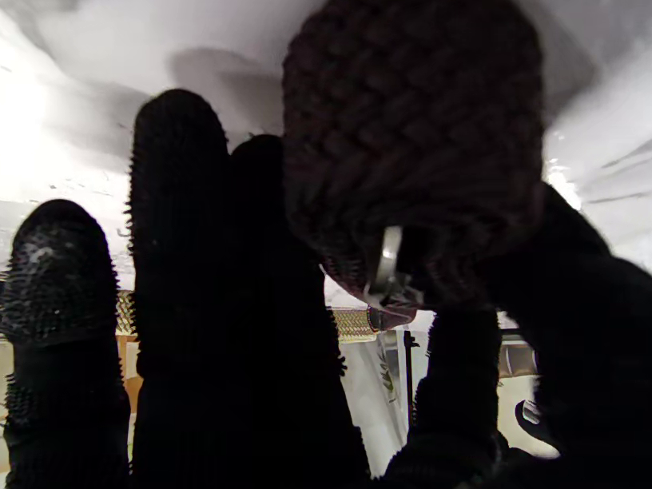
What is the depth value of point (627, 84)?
9.3cm
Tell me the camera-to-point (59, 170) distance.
11.8cm
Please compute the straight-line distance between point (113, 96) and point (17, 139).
3.5cm
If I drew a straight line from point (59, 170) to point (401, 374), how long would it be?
150.6cm
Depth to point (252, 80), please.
8.5cm
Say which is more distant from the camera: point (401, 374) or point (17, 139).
point (401, 374)
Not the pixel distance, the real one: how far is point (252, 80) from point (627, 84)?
7.7cm
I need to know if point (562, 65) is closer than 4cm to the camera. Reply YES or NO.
NO
